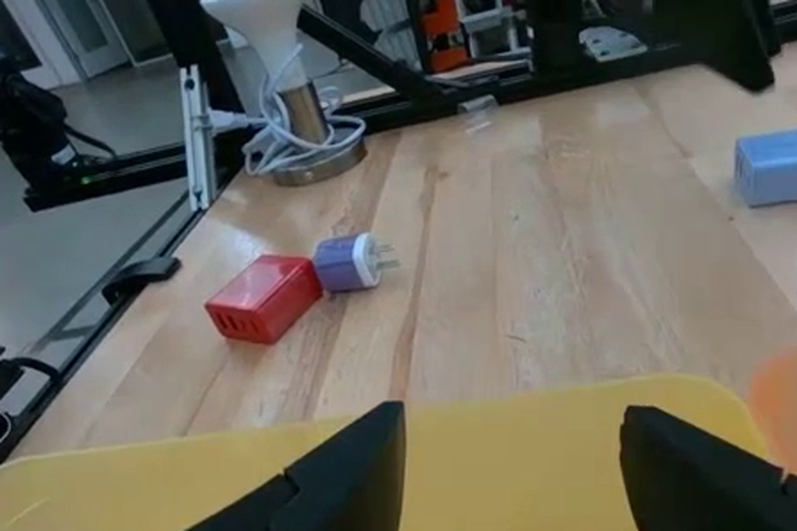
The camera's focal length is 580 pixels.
Operator: An arrow in the image starts at the light-blue plug block at (796, 163) and ends at the red block at (270, 294). Ignoring vertical movement, which way does it point, left or right?
Robot: Left
Operator: If the photo were rotated 360 degrees, which side would the light-blue plug block at (796, 163) end up on, right or left?
Robot: Right
Operator: If a right-to-left scan line sweeps across the photo, does it pass the gripper before or after the red block at (270, 294)?
Robot: Before
